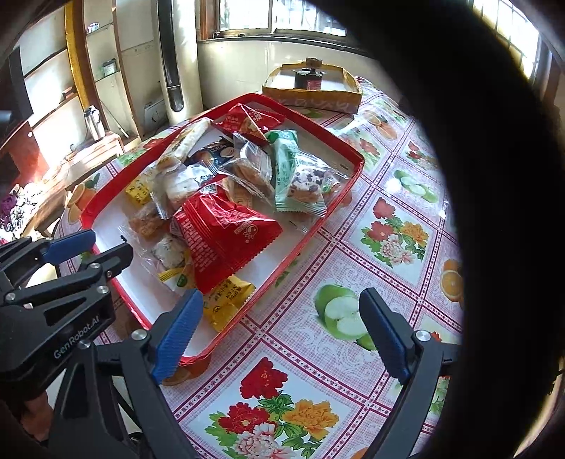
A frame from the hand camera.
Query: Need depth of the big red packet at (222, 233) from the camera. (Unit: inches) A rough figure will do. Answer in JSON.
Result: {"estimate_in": 6}
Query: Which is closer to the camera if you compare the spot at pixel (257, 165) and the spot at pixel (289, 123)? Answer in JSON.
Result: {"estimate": "spot at pixel (257, 165)"}
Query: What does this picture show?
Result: A gripper reaches over a table where a red-rimmed white tray holds a pile of assorted packets, with a jar in a shallow box behind it.
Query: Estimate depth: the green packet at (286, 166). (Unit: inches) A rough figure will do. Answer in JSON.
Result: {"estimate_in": 9}
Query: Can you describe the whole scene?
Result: A table covered with a glossy cloth printed with flowers and fruit holds a red-rimmed tray full of colourful packets and a shallow cardboard box with a dark jar in it. Black gripper parts frame the view from the left, bottom and right. Windows and a cluttered room can be seen in the background.
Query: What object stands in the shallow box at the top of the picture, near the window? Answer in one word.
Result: Jar
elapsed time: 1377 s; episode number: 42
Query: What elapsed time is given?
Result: 1377 s
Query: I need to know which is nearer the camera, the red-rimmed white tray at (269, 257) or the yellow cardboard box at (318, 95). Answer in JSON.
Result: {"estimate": "red-rimmed white tray"}
